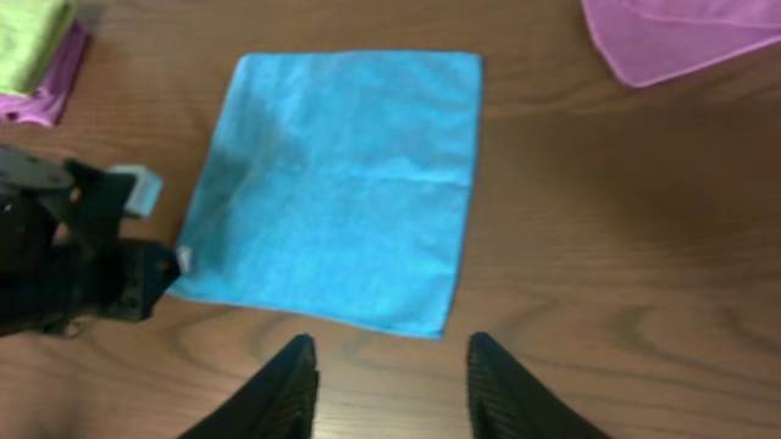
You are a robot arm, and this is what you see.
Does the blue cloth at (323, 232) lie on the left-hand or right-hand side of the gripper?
left
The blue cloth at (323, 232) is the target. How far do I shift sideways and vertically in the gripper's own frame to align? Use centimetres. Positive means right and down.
(-7, 11)
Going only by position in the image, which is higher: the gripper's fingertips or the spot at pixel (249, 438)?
the gripper's fingertips
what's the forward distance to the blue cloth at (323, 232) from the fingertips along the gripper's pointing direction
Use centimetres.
28
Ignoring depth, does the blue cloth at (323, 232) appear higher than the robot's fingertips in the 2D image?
yes
